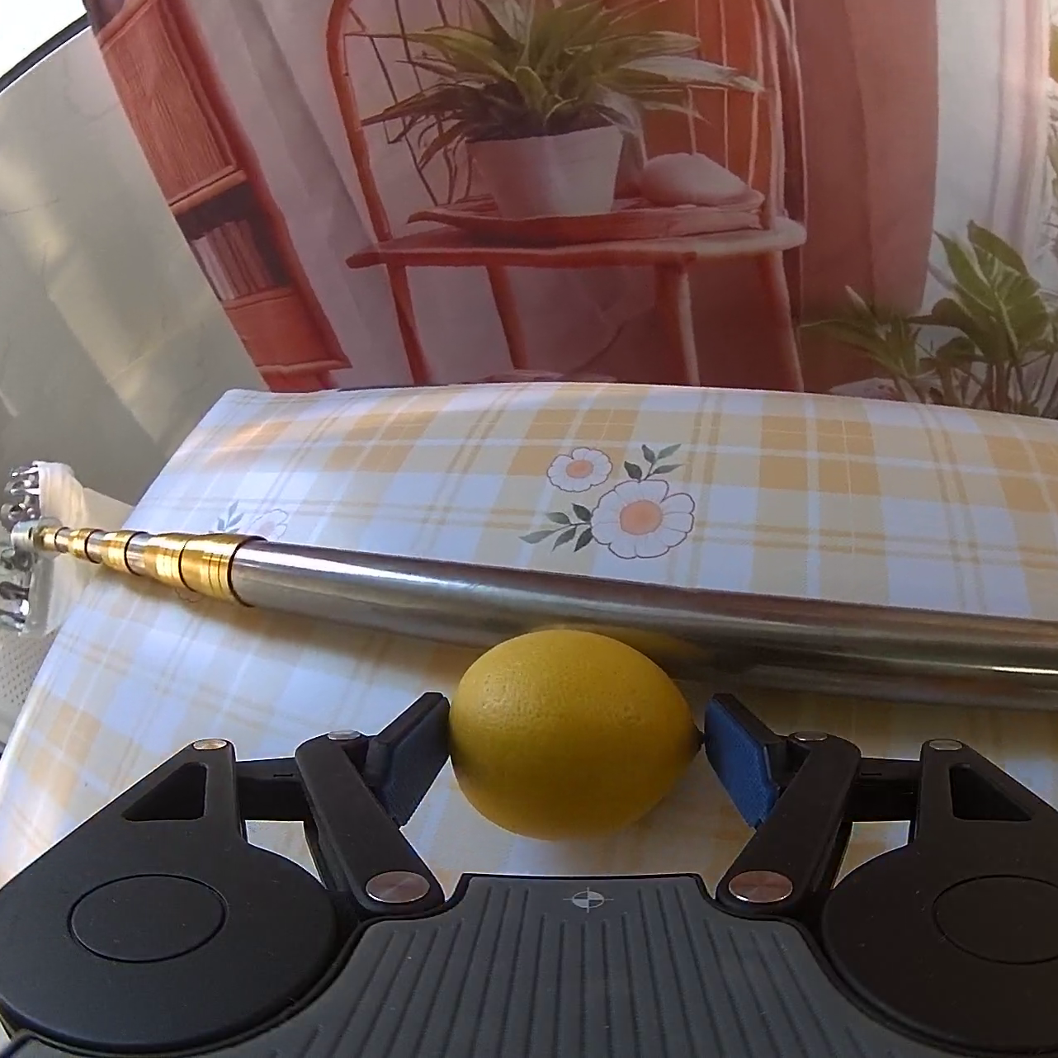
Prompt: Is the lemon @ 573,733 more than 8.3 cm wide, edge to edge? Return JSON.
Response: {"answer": false}

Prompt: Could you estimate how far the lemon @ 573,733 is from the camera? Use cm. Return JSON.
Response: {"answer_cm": 11.8}

